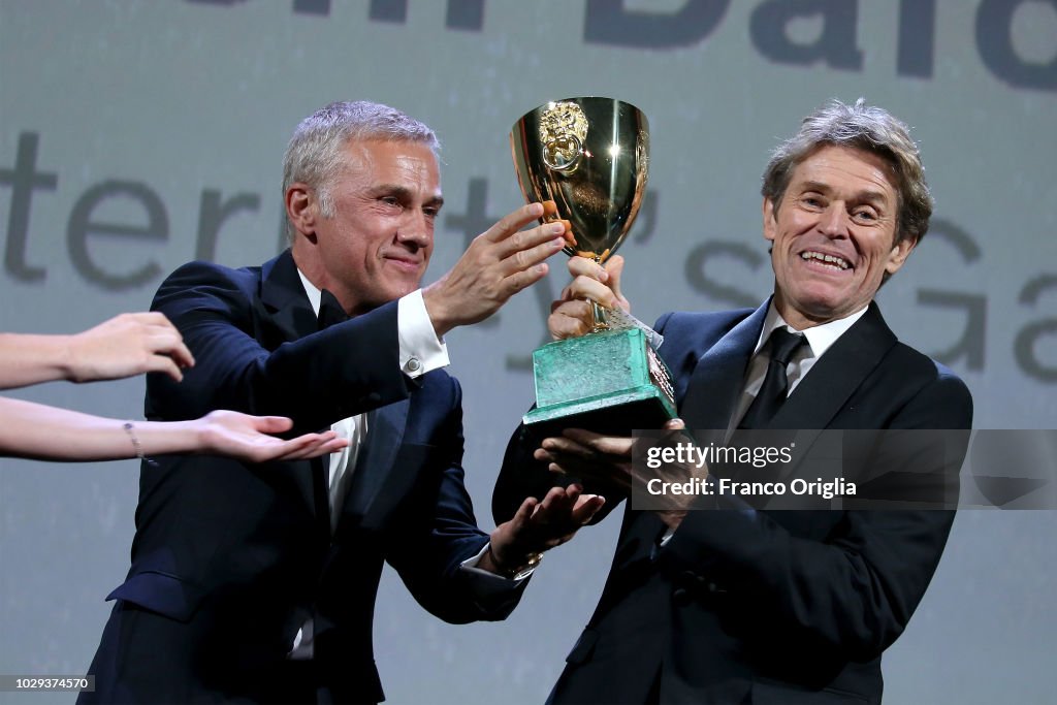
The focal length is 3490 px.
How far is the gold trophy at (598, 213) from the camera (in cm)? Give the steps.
Edges: (583, 96), (600, 434)
True size ≈ 36.2 cm
Size in the image = √((600 - 583)² + (434 - 96)²) = 338 px
Depth = focal length · true size / size in the image = 3490 · 36.2 / 338 = 373.8 cm
